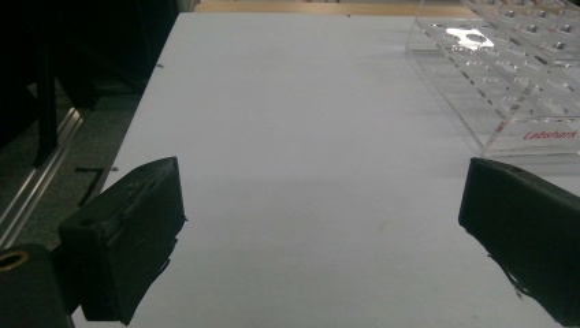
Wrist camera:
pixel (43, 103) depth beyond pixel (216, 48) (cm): 80.7
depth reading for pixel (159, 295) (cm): 12.9
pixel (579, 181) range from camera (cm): 18.9
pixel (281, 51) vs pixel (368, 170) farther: pixel (281, 51)
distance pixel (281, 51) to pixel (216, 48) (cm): 6.2
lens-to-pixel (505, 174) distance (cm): 7.9
